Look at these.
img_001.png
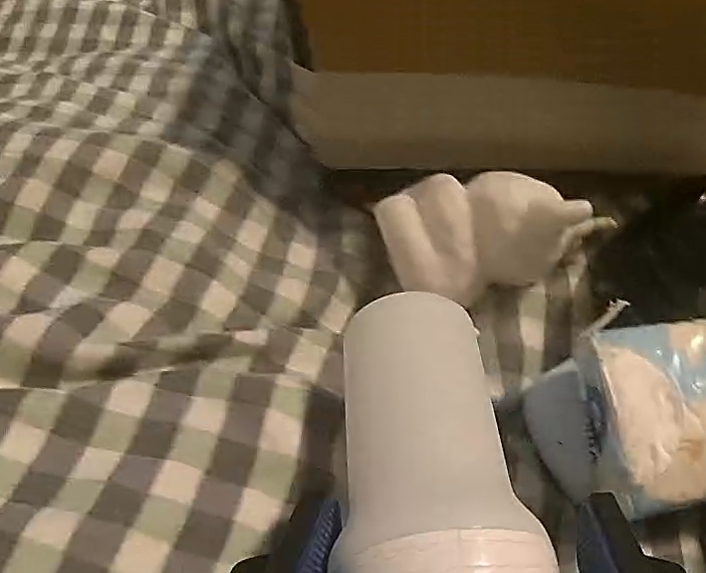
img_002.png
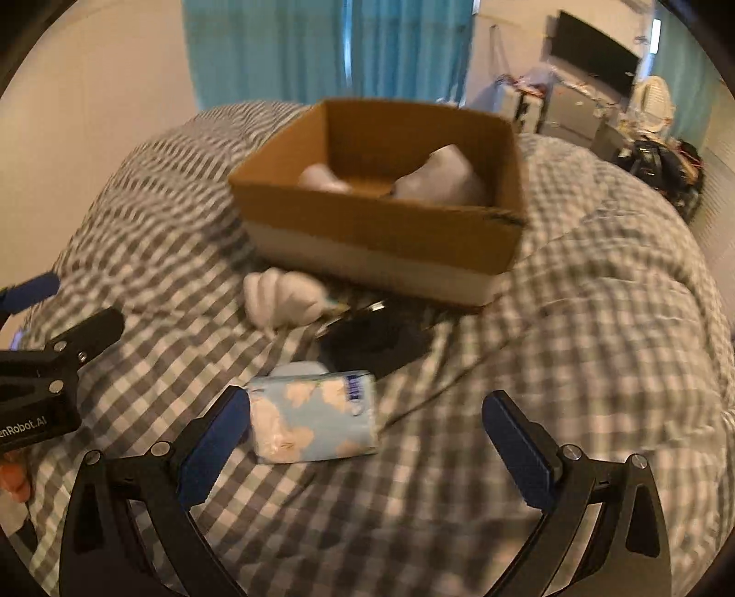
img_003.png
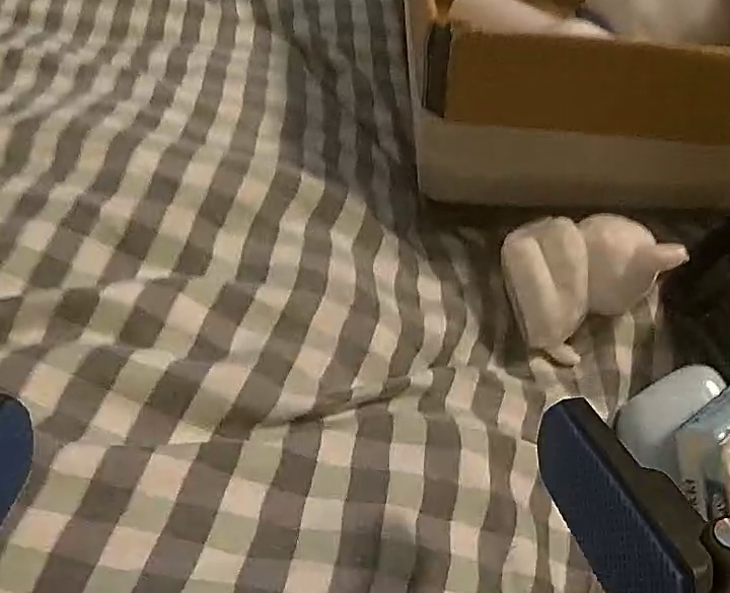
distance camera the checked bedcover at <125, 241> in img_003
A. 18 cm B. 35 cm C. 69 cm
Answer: A
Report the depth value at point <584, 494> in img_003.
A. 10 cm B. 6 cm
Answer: A
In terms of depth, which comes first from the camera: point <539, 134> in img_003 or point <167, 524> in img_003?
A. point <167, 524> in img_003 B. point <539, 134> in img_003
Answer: A
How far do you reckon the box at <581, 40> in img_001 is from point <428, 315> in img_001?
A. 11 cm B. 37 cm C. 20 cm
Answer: A
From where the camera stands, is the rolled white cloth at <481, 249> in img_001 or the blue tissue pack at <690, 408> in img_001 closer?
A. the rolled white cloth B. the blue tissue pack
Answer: B
